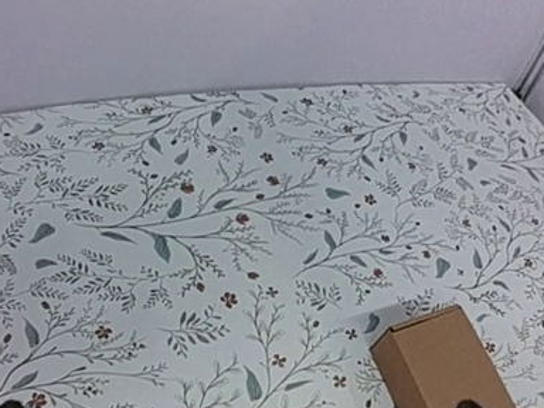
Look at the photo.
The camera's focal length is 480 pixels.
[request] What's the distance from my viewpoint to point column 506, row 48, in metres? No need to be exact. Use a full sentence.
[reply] Along the camera's viewing axis, point column 506, row 48 is 0.84m out.
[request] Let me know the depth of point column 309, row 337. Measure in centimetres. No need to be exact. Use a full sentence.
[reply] The range from the camera to point column 309, row 337 is 47cm.
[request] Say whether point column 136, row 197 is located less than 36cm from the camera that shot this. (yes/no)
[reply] No
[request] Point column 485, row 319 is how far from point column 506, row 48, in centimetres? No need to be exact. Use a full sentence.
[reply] The distance from point column 506, row 48 to point column 485, row 319 is 58cm.
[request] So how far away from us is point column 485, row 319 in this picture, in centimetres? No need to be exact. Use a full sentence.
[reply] Along the camera's viewing axis, point column 485, row 319 is 53cm out.
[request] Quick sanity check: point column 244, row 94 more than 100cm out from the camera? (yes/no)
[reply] No
